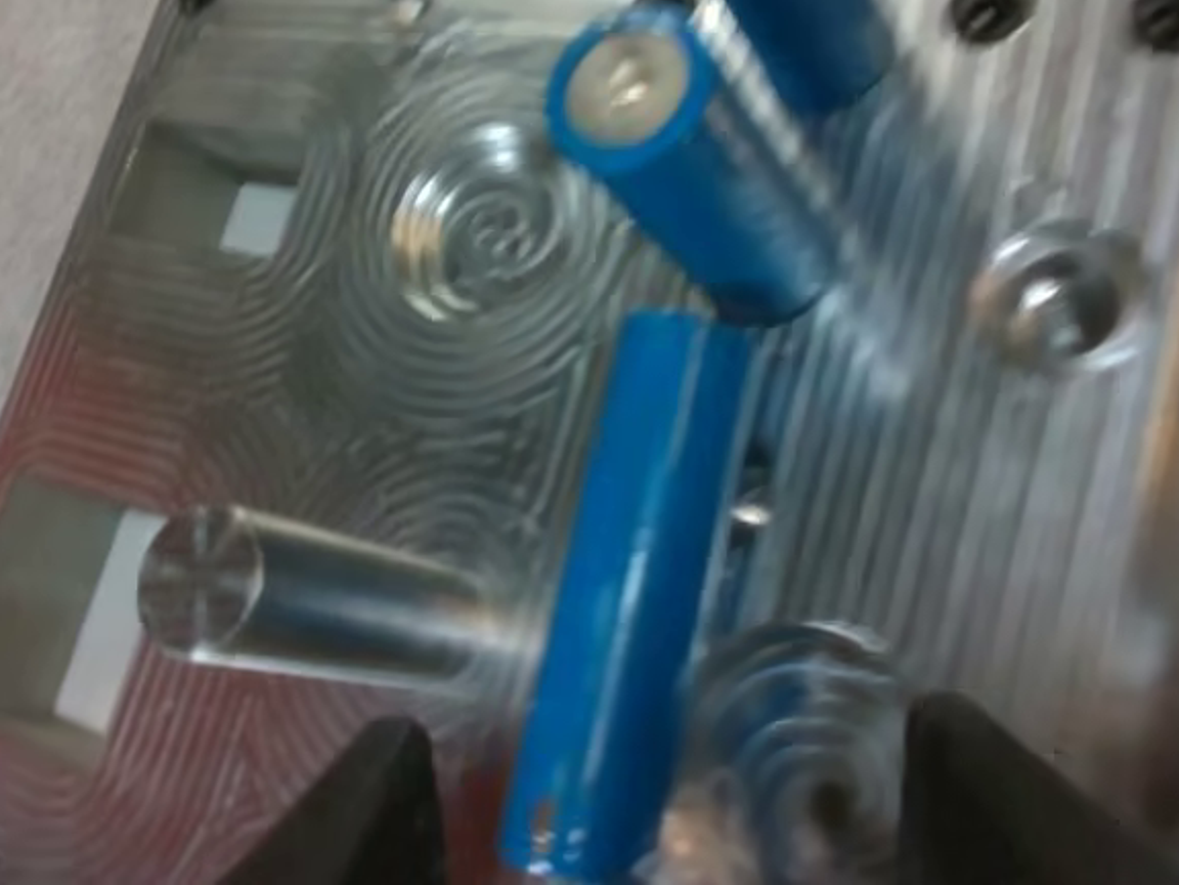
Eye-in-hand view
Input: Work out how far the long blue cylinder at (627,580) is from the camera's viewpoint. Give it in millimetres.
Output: 139 mm
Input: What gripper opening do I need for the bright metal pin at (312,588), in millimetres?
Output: 17 mm
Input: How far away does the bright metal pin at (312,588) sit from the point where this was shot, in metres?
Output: 0.14 m
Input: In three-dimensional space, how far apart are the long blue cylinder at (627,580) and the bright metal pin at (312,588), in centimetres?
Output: 3 cm
